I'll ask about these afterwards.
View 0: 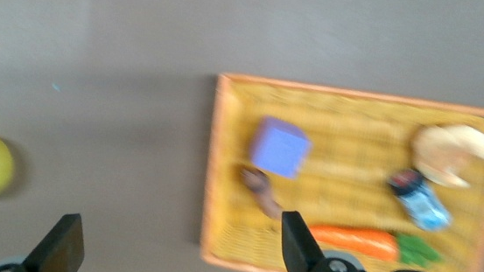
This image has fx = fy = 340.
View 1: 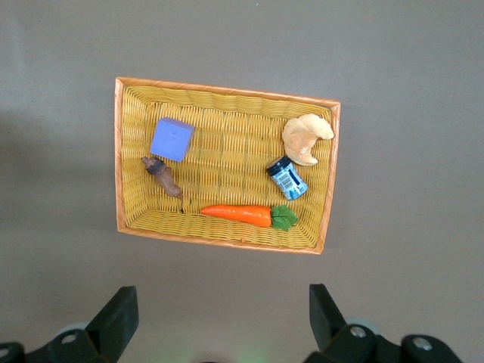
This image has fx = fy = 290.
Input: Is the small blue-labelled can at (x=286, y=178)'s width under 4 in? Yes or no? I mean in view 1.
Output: Yes
